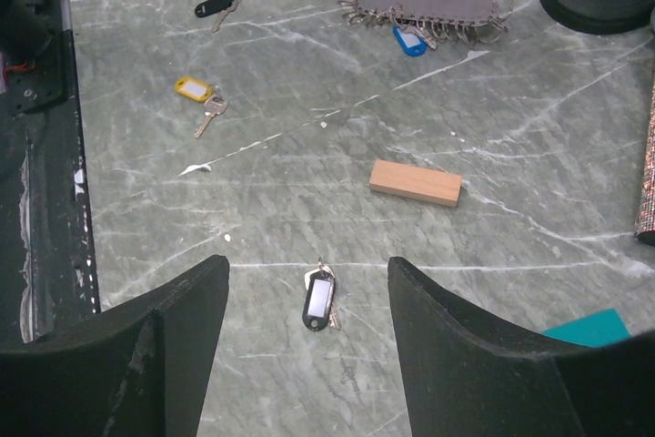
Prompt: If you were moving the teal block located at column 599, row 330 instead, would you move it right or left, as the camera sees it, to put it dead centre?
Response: left

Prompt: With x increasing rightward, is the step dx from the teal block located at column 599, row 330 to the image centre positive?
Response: no

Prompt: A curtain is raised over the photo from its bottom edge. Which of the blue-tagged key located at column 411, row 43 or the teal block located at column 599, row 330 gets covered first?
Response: the teal block

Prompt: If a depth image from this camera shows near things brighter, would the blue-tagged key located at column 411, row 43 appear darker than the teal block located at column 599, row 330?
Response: yes

